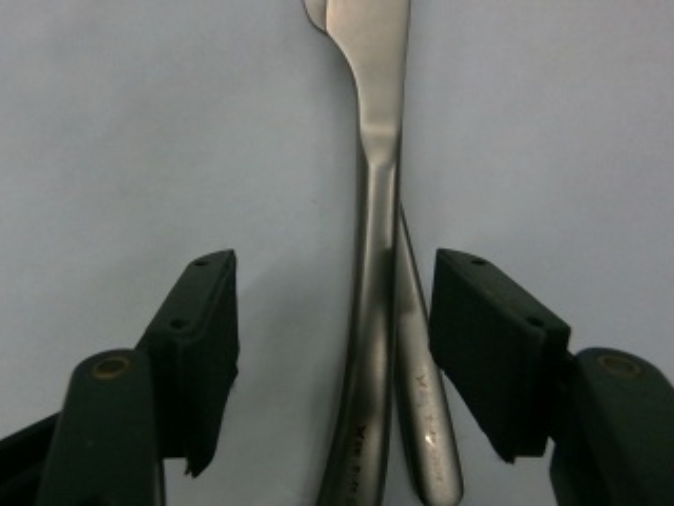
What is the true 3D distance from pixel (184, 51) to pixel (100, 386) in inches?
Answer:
4.0
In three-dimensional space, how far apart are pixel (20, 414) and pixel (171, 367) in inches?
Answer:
3.5
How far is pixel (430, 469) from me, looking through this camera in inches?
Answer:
5.0
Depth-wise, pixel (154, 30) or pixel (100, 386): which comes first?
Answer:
pixel (100, 386)
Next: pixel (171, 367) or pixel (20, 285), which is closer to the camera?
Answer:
pixel (171, 367)
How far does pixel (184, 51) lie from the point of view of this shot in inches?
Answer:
5.0
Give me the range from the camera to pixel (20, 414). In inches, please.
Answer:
4.8
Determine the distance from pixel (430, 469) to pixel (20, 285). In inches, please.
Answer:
4.9
